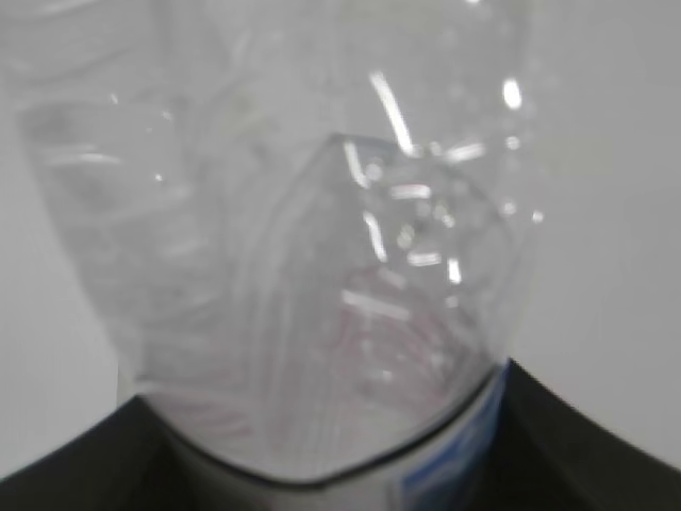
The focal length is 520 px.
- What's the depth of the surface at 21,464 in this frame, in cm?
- Roughly 34.6 centimetres.
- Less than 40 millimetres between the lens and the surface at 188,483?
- No.
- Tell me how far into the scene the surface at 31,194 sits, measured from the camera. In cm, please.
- 33.9 centimetres or so.
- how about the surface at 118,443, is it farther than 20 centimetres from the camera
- No.
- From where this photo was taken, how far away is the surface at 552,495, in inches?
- About 2.5 inches.
